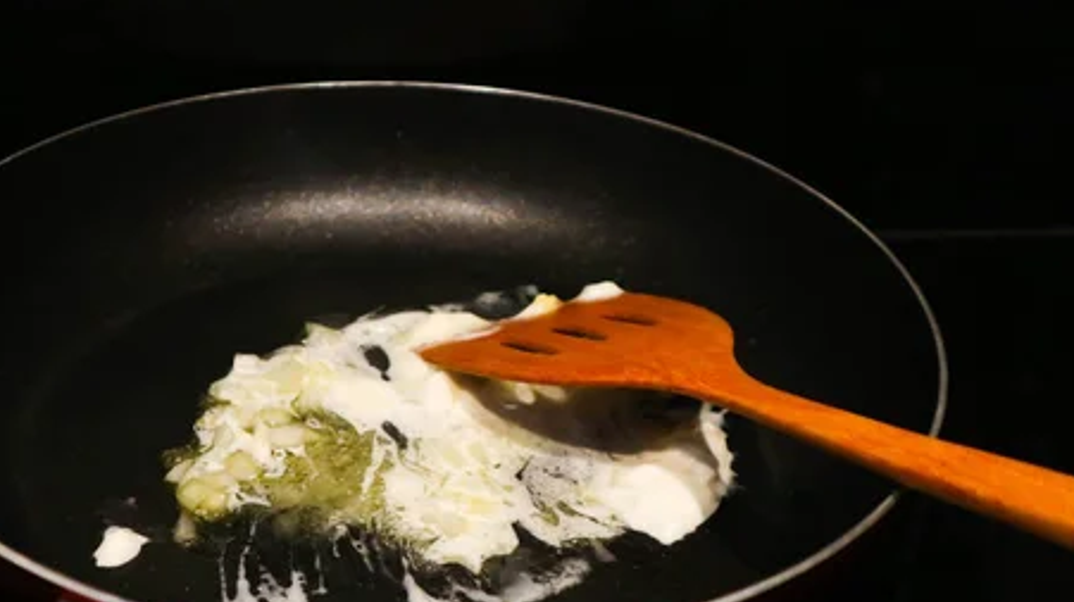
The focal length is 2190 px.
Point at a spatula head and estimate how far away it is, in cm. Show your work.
Position in the image: (601, 346)
Edges: (420, 350), (729, 341)
Apparent size = sqrt((729 - 420)^2 + (350 - 341)^2) = 309 px
Actual size: about 8.5 cm
Depth = focal length * actual size / apparent size = 2190 * 8.5 / 309 = 60.2 cm
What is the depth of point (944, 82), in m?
0.688
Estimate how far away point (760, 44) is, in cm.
67.8
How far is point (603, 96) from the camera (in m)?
0.690
